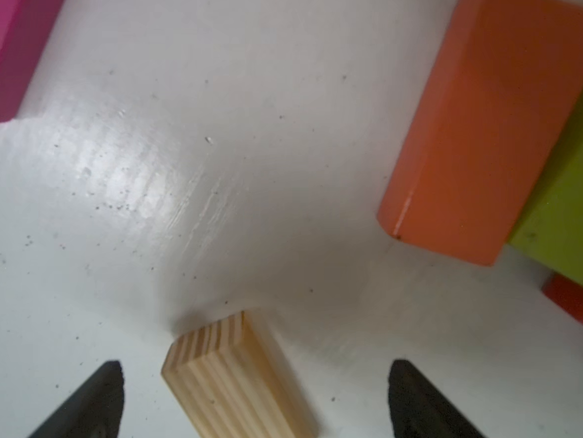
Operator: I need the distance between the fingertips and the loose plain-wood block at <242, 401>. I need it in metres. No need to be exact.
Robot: 0.02
